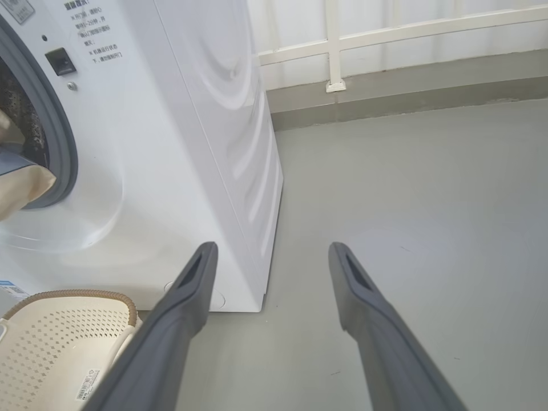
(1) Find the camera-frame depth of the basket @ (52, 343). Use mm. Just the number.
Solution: 518
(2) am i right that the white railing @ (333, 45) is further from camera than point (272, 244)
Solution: yes
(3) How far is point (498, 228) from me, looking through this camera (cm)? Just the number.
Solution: 55.2
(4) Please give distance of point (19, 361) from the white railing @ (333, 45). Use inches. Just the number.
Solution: 44.3
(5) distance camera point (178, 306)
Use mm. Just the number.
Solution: 71
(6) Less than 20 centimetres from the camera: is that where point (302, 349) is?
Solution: no
